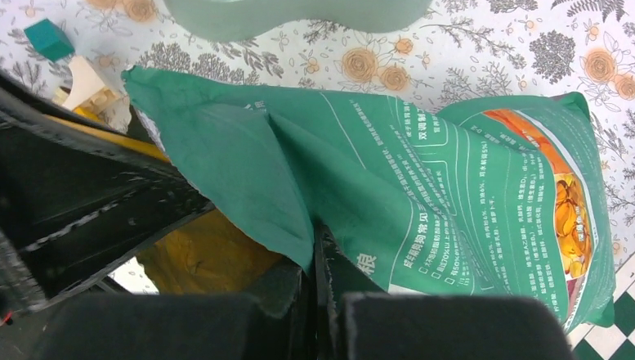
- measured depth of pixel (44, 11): 36.5 cm
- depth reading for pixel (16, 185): 11.0 cm
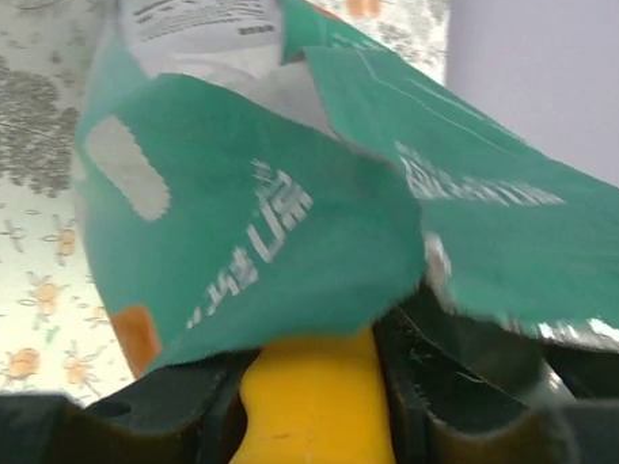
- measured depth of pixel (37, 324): 36.3 cm
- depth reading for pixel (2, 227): 33.9 cm
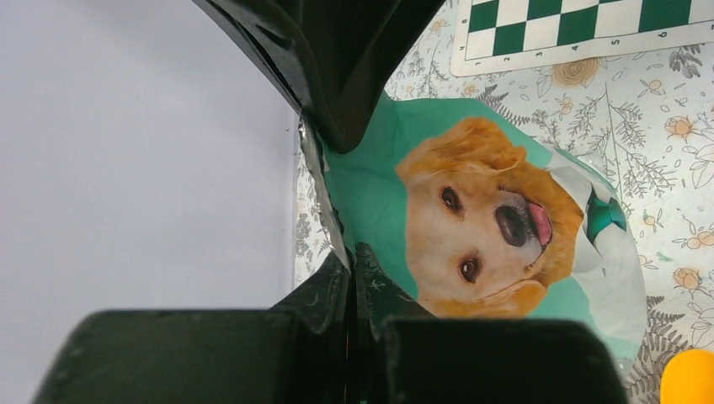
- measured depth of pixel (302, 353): 4.5 cm
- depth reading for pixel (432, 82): 51.3 cm
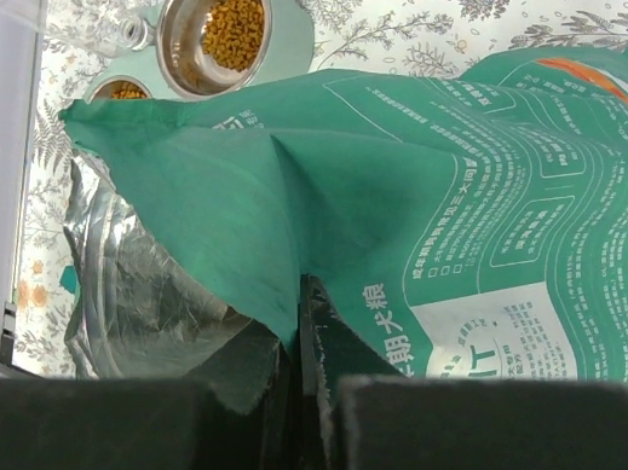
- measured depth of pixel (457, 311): 17.2 cm
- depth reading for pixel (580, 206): 19.3 cm
